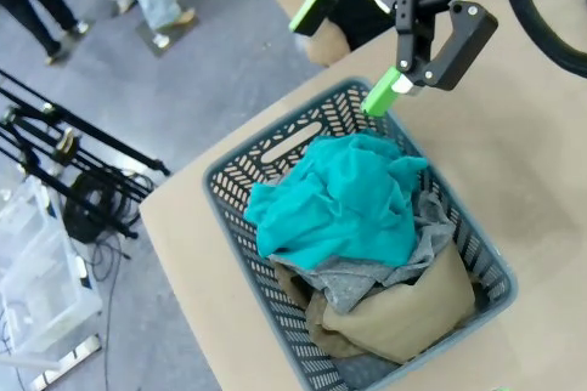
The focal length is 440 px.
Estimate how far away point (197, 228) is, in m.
0.611
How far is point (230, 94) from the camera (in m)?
1.730
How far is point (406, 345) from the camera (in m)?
0.443
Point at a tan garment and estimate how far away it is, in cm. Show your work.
Pixel: (399, 321)
Edge pixels: (352, 341), (470, 281)
Size in pixels = sqrt((470 - 352)^2 + (341 - 281)^2) = 132 px
Actual size ≈ 13.8 cm
Distance from the camera = focal length * actual size / size in pixels = 440 * 13.8 / 132 = 46.0 cm
